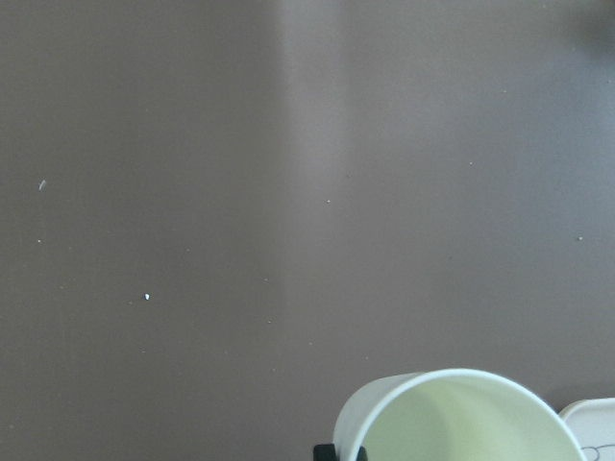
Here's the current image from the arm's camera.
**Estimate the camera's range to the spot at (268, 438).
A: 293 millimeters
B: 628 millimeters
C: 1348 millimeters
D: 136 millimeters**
A

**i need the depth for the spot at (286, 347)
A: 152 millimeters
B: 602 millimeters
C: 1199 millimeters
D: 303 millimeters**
D

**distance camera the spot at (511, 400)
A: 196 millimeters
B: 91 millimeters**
A

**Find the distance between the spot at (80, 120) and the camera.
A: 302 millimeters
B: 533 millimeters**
A

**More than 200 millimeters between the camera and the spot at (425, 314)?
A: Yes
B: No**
A

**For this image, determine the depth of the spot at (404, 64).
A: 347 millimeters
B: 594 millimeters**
A

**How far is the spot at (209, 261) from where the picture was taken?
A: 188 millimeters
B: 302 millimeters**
B

